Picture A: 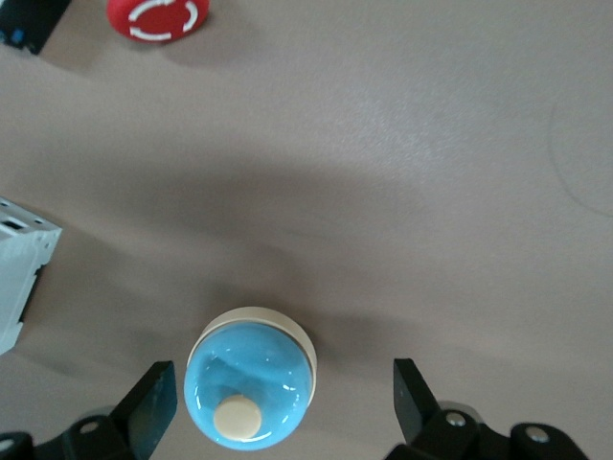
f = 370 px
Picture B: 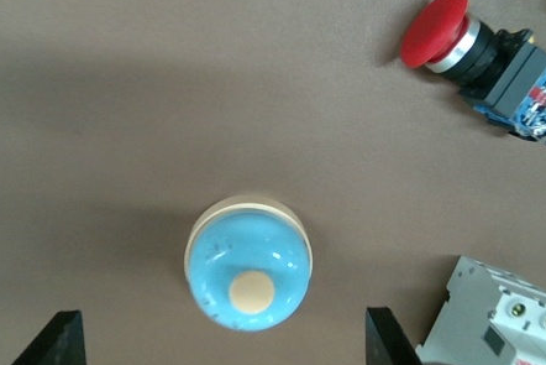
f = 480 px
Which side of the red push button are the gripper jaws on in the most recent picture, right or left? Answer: left
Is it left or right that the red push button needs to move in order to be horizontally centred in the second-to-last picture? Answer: right
